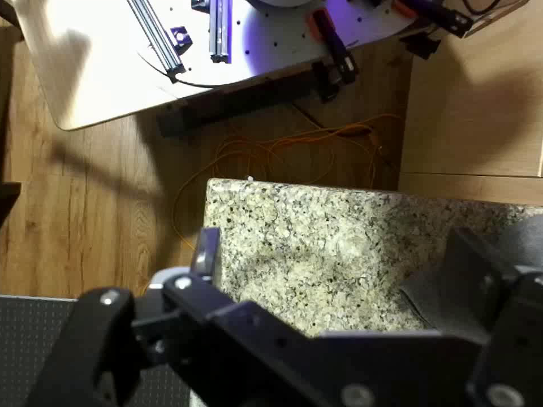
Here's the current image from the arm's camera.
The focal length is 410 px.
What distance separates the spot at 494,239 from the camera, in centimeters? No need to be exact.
Approximately 66 centimeters.
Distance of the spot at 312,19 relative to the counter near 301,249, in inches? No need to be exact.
About 13 inches apart.
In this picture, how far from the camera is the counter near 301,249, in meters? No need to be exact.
About 0.63 meters.
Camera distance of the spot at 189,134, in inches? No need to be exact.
Roughly 57 inches from the viewpoint.
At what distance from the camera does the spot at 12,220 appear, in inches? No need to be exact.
Roughly 56 inches.
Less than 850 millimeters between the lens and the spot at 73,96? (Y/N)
Y
